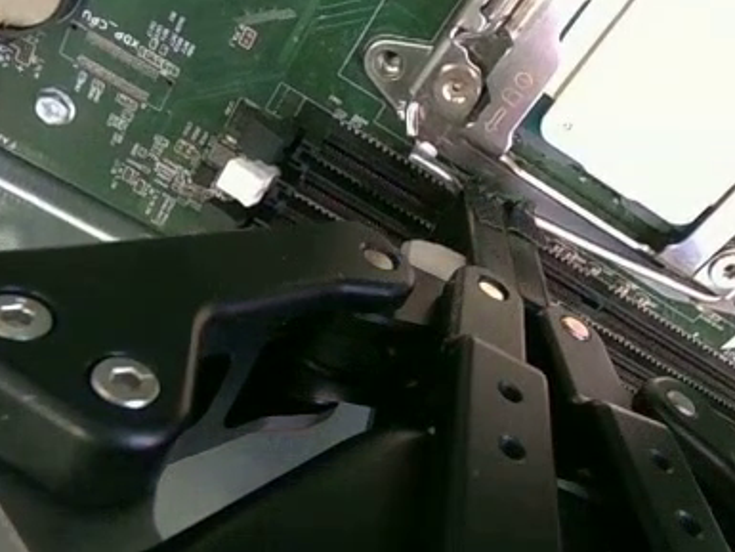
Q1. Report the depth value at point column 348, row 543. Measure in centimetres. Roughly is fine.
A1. 7 cm or so.

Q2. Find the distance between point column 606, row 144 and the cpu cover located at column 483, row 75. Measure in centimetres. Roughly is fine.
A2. Around 3 cm.

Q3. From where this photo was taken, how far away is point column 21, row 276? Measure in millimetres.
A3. Roughly 79 mm.

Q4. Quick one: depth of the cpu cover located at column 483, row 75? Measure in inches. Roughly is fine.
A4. I'd estimate 5 in.

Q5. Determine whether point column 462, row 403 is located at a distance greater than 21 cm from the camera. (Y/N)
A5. N.

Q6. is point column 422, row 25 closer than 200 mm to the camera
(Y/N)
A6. Y.

